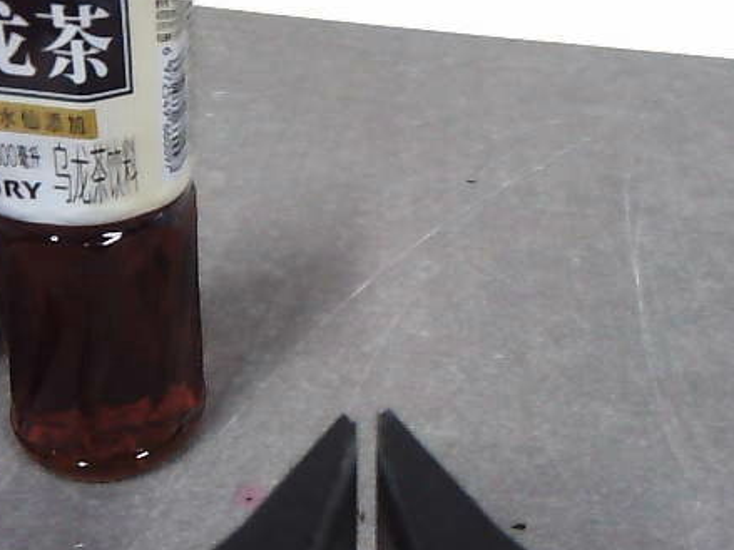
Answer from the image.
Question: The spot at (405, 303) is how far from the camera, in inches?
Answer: 13.6 inches

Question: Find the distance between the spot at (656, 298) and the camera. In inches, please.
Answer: 14.5 inches

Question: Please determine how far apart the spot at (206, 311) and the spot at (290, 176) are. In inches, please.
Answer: 5.2 inches

